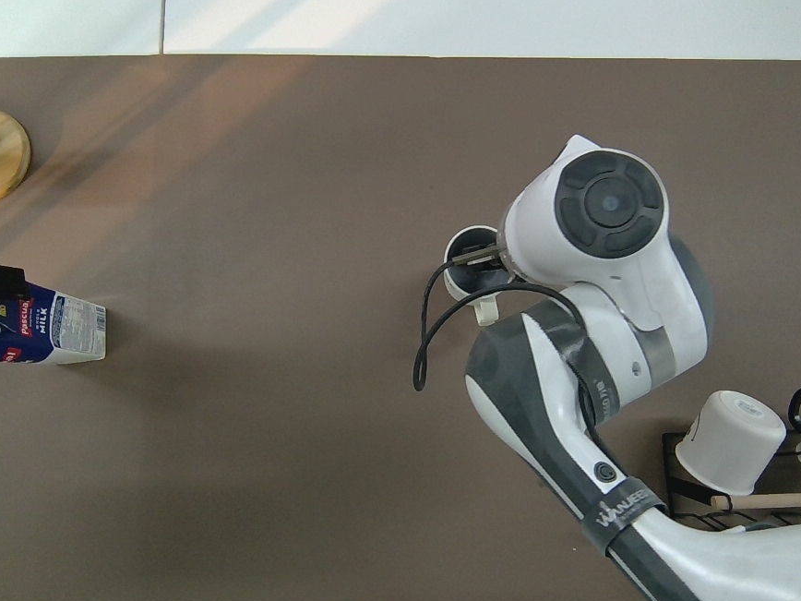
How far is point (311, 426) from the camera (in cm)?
84.3
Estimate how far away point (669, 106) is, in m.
0.89
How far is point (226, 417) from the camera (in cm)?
84.4
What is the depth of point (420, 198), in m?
0.88
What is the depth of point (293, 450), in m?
0.84
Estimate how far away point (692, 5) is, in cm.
91.4
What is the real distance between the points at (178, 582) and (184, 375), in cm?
26.6
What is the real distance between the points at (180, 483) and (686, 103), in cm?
86.4
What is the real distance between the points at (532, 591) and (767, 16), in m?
0.87
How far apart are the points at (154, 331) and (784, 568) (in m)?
0.77
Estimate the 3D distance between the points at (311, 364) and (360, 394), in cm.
7.8
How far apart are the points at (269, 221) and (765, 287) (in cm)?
68.3
